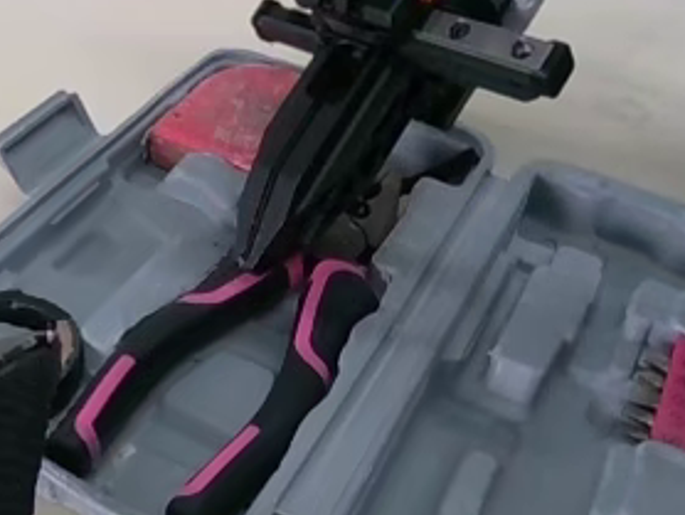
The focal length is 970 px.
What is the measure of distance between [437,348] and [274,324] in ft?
0.163

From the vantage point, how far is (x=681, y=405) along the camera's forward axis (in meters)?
0.268

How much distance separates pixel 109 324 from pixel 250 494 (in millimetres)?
69

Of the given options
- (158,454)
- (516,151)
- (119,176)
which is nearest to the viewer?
(158,454)

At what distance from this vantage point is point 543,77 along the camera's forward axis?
244 mm

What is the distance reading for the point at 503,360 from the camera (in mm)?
273

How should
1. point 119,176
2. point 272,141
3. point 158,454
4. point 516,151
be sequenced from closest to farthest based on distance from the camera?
point 158,454, point 272,141, point 119,176, point 516,151

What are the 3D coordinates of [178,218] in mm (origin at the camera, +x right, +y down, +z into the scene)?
(-54, -12, 316)

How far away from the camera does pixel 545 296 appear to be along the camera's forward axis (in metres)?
0.295

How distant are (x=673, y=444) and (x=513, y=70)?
0.107 metres

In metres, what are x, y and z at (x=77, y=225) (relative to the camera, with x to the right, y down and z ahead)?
(-0.086, -0.010, 0.310)

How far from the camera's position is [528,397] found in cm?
27.4

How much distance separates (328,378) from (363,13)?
0.321 ft

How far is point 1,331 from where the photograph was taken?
0.888 ft

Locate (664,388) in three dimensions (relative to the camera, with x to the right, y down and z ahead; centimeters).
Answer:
(9.0, 3.7, 27.3)

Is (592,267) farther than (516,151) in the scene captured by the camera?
No

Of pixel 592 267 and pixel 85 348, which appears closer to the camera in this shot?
pixel 85 348

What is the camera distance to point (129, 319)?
272mm

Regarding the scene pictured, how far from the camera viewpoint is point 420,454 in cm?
25.4

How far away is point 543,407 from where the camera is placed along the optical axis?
276mm

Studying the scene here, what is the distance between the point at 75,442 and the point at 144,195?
0.359 feet

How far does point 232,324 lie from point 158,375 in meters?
0.028
